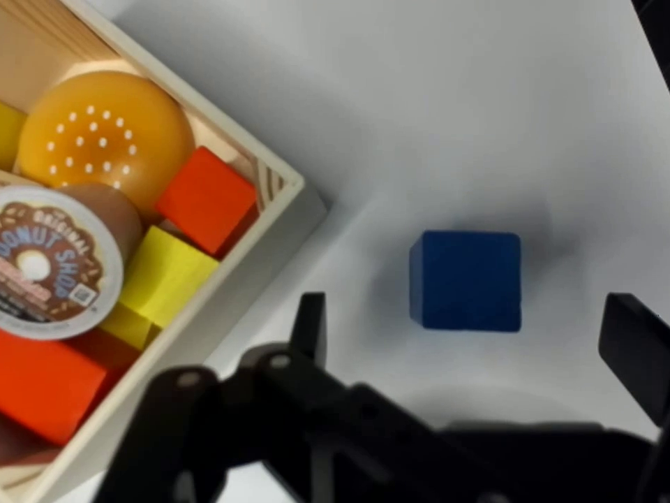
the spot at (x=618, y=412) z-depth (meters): 0.200
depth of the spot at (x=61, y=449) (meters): 0.172
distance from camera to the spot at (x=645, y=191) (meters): 0.206
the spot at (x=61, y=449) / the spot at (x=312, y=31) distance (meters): 0.185
